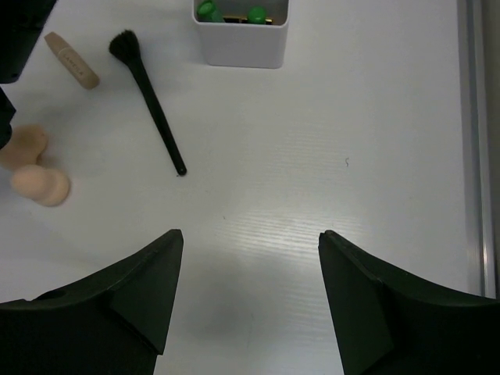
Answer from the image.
Would lifting the grooved strip straight up in the picture leave it on the left side of the image?
Answer:
no
To avoid crossing, the arm entering from the image's left edge should take which object, the grooved strip or the tan cylinder at pixel (71, 61)?
Answer:
the tan cylinder
